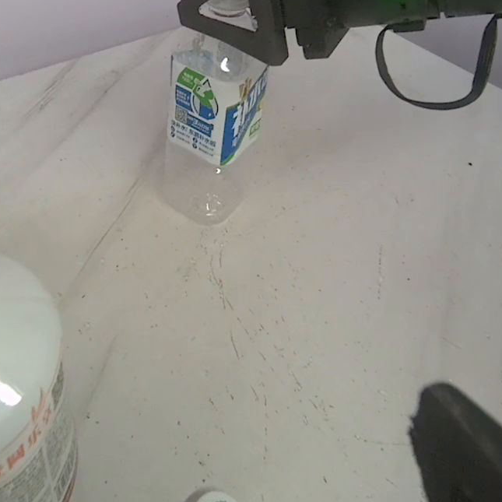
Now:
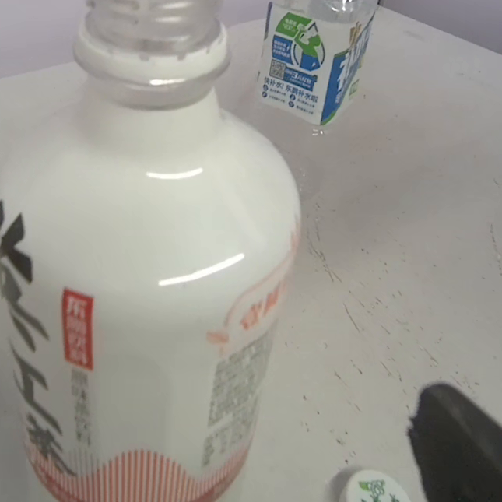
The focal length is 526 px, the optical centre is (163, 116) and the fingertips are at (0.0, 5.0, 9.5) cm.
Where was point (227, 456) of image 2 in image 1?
out of view
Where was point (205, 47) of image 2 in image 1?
out of view
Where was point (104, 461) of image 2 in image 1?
out of view
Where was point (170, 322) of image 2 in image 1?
out of view
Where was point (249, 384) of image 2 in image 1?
[24, 497]
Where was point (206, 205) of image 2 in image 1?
out of view
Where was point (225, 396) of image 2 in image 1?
out of view
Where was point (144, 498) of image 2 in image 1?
out of view
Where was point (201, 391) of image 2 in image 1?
out of view
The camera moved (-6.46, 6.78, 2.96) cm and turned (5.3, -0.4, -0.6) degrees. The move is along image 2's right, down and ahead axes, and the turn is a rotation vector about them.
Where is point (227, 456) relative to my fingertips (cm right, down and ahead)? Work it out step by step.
Match in image 1: out of view, so can't triangulate
Depth by eye ≈ 13.6 cm
Right of the camera ≈ 1.7 cm
Down from the camera ≈ 8.2 cm
From the fingertips = (right, down, depth) − fingertips = (1.7, 8.2, 13.6) − (0.0, 5.0, 9.5) = (1.7, 3.2, 4.1) cm
Between the fingers? no
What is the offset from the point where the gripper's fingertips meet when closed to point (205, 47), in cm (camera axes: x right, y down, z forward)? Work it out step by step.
Match in image 1: out of view, so can't triangulate
Depth by eye ≈ 10.1 cm
Right of the camera = (x − centre x) × depth / focal length = (205 − 163) × 10.1 / 526 = 0.8 cm
Down from the camera = (y − centre y) × depth / focal length = (47 − 116) × 10.1 / 526 = -1.3 cm
From the fingertips = (right, down, depth) − fingertips = (0.8, -1.3, 10.1) − (0.0, 5.0, 9.5) = (0.8, -6.3, 0.6) cm
Between the fingers? no
